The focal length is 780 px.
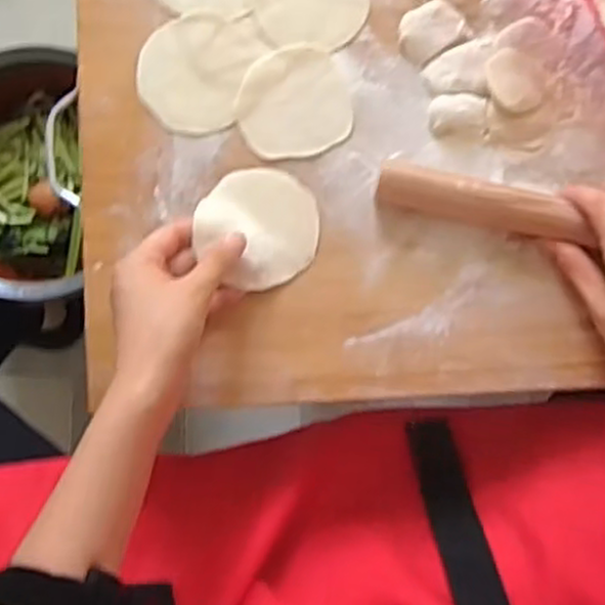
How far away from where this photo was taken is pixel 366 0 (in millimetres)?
508

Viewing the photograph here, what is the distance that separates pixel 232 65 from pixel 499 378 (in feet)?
0.871

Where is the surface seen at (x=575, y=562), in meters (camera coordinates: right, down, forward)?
(0.165, 0.157, 0.503)

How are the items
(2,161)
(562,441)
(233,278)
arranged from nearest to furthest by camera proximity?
(233,278) < (562,441) < (2,161)

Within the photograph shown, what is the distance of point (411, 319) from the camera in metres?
0.504

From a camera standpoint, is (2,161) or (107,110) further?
(2,161)

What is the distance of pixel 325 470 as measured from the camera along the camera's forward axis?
56.8 cm

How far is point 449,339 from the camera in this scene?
504 mm

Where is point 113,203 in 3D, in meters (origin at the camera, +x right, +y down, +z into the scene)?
(-0.124, -0.065, 0.498)

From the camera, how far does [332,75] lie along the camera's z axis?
0.506 metres

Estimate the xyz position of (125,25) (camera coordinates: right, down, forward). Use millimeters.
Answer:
(-118, -185, 497)

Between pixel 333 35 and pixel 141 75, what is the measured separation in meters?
0.130

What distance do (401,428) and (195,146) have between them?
0.258 metres

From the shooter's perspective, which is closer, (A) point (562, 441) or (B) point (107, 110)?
(B) point (107, 110)

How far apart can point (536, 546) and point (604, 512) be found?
0.167ft

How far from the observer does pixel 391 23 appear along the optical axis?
1.669 ft

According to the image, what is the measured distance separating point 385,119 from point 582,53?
0.452 feet

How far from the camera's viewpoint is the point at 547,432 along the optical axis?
0.559 metres

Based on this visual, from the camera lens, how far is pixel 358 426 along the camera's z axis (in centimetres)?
59.4

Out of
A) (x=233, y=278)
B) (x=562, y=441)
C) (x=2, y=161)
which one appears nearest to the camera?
(x=233, y=278)

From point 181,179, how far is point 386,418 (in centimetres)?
23.8

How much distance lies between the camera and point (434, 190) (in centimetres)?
48.3

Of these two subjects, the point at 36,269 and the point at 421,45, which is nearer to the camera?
the point at 421,45
